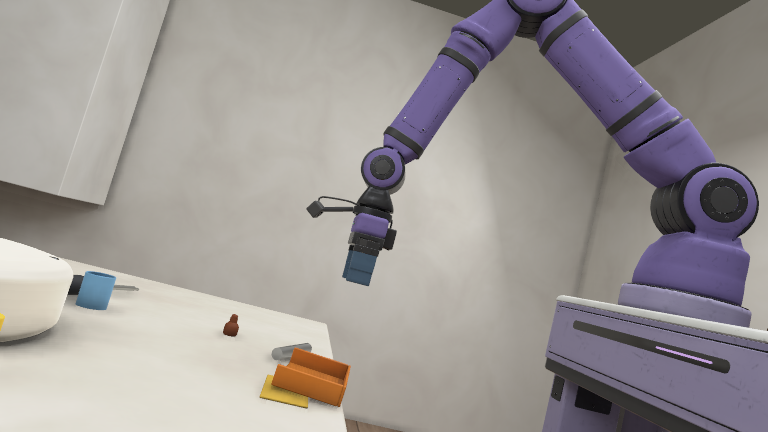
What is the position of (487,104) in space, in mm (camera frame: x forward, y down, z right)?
(3297, -716, 664)

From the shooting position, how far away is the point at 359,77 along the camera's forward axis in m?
3.193

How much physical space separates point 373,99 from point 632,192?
163.7cm

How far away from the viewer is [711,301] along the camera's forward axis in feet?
2.512

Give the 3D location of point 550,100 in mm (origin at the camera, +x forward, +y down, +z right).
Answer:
(3358, -755, 1088)

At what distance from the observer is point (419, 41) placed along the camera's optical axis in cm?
326.2

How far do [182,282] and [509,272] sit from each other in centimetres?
197.6

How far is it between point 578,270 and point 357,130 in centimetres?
167.1

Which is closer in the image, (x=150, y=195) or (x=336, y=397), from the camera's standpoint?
(x=336, y=397)

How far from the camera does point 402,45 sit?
3.245m

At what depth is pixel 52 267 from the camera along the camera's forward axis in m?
0.624

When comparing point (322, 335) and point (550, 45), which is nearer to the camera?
point (550, 45)

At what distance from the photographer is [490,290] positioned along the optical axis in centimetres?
321.7

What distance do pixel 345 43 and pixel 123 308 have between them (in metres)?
2.598

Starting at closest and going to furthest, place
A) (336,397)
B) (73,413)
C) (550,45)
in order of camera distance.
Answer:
(73,413) → (336,397) → (550,45)

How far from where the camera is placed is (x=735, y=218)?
2.645ft

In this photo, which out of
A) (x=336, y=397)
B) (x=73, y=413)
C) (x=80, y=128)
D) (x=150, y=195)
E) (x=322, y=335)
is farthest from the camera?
(x=150, y=195)

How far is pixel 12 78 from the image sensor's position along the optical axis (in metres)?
2.403

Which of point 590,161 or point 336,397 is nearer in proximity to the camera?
point 336,397

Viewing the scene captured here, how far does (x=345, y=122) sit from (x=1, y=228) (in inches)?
79.55

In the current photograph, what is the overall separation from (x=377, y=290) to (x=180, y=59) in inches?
71.33

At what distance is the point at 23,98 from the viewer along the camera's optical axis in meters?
2.404

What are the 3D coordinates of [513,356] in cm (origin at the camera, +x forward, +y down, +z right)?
(320.9, 87.8, 80.9)
